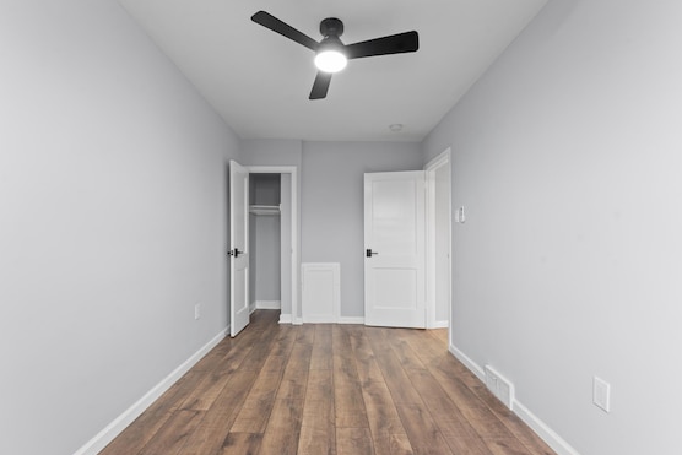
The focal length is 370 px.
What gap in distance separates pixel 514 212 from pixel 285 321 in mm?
3318

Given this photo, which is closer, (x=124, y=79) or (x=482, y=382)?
(x=124, y=79)

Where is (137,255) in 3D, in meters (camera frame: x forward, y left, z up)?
(2.18, 1.24, -0.17)

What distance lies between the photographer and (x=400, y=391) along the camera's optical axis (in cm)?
263

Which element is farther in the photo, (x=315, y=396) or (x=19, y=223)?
(x=315, y=396)

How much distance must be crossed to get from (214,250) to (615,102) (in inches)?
127

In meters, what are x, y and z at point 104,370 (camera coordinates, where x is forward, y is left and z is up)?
(1.86, 1.25, -0.76)

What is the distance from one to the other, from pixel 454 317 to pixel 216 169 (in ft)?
9.06

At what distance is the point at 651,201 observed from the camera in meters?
1.45

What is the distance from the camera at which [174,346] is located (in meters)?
2.70

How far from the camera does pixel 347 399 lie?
2471 millimetres

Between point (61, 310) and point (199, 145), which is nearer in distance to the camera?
point (61, 310)

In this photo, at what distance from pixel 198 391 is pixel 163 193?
1433 millimetres

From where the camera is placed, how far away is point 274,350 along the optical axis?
11.7 ft

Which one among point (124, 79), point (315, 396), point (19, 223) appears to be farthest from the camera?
point (315, 396)

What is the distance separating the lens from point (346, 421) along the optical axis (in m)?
2.16

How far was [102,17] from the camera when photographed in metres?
1.90

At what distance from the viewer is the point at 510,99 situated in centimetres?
252

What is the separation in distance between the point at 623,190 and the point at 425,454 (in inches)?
59.5

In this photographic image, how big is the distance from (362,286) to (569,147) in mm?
3285

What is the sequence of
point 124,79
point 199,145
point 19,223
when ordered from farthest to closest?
point 199,145 > point 124,79 > point 19,223

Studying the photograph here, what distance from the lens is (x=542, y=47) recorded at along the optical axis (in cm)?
217

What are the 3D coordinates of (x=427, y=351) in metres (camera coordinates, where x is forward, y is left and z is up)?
(3.65, -0.85, -1.23)
